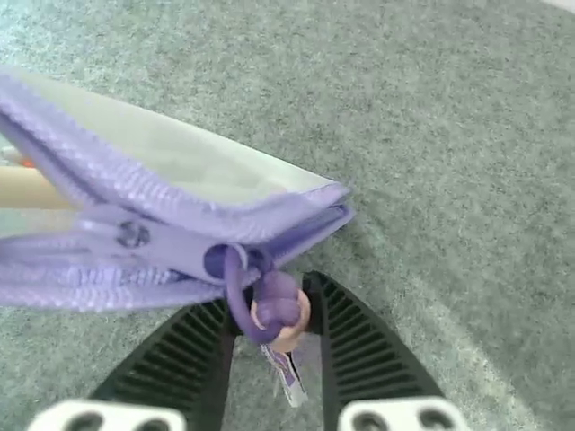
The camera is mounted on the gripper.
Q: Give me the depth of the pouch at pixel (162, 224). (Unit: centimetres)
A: 9.8 centimetres.
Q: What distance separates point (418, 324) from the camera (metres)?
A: 0.240 metres.
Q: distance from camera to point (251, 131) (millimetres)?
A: 295 millimetres.
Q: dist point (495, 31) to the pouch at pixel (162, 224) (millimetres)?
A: 340 millimetres.
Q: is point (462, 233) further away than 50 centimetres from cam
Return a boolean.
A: False
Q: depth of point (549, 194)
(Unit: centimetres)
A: 27.3 centimetres.
